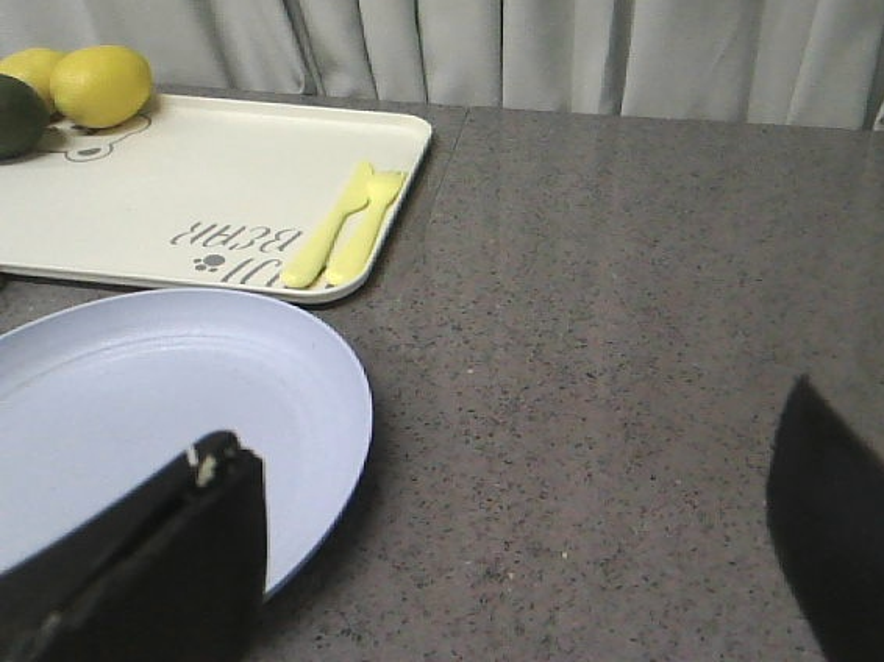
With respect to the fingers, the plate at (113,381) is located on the left.
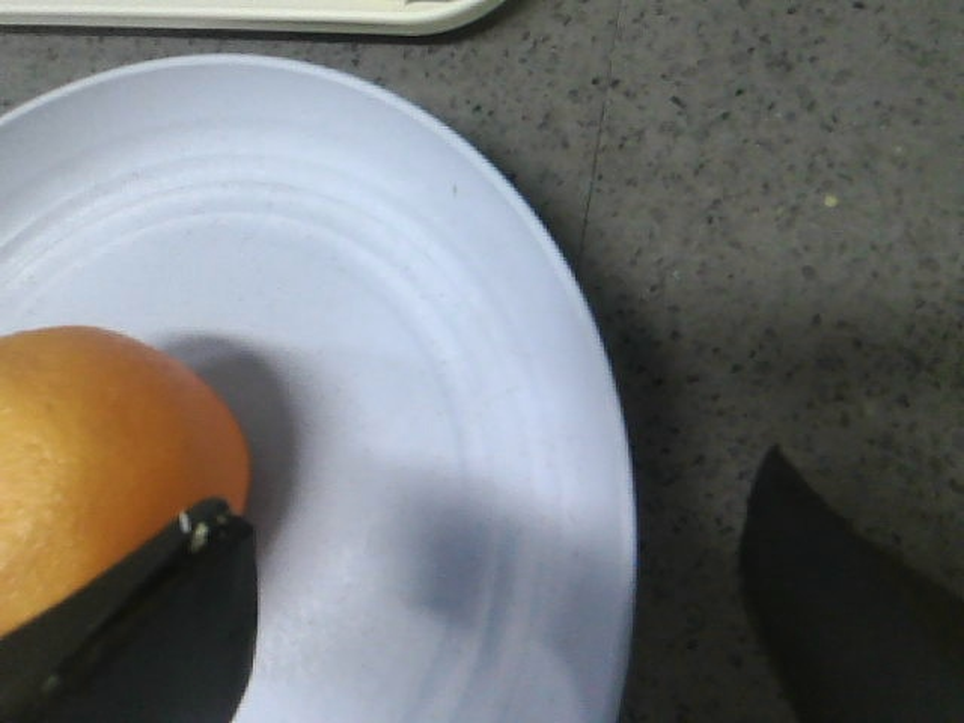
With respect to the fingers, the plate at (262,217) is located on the left.
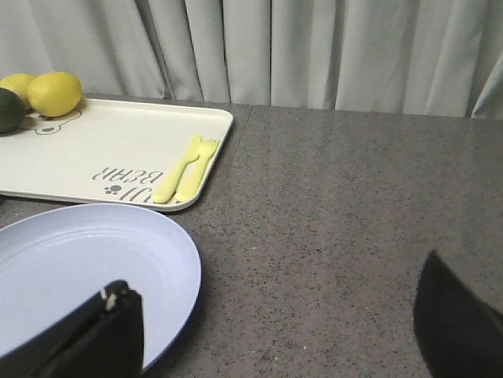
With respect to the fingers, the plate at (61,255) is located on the left.
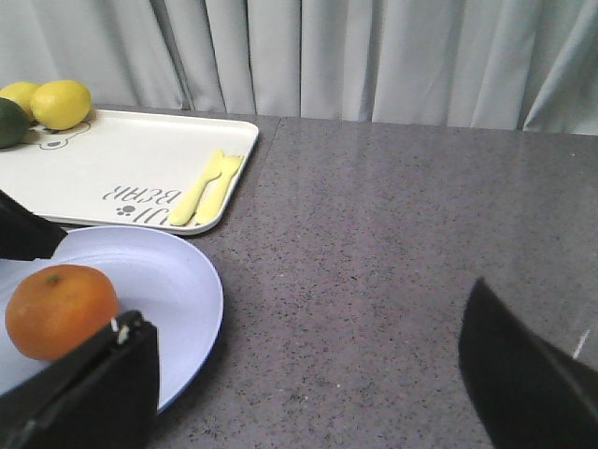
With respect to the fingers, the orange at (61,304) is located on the left.
